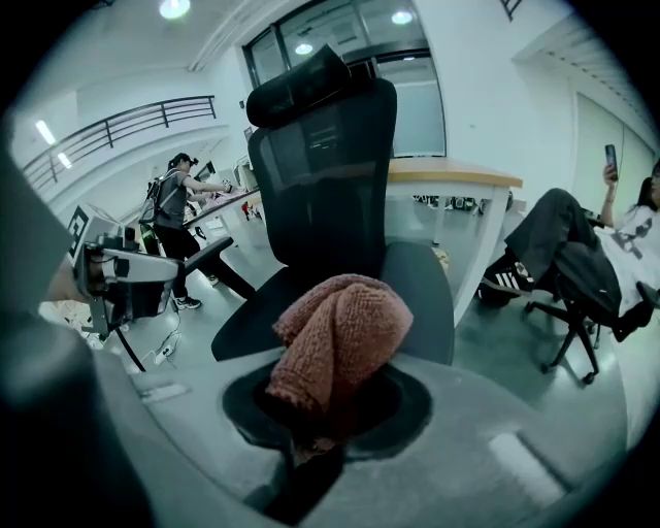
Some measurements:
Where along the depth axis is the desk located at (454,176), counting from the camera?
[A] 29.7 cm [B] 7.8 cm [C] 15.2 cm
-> A
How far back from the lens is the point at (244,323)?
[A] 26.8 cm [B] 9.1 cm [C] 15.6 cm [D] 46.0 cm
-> D
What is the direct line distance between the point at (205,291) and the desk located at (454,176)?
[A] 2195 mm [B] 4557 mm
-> A
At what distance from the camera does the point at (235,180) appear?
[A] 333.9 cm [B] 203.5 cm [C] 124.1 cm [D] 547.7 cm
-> A
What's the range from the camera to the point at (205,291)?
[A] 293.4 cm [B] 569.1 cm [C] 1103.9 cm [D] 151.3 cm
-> D
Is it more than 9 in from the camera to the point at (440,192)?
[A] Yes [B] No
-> A
